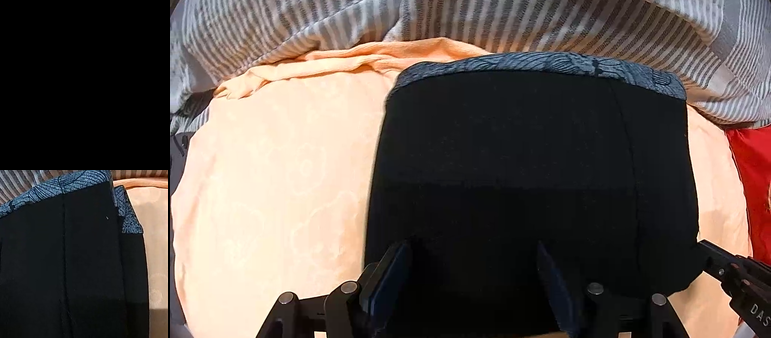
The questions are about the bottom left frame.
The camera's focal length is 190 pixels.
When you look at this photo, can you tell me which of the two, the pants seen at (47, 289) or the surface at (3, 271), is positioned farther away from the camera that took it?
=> the surface at (3, 271)
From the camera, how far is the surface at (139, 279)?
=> 13.6cm
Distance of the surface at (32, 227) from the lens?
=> 16.5cm
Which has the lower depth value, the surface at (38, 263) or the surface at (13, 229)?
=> the surface at (38, 263)
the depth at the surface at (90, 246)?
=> 13.6cm
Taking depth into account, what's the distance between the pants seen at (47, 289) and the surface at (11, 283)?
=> 3.9cm
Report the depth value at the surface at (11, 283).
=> 15.0cm
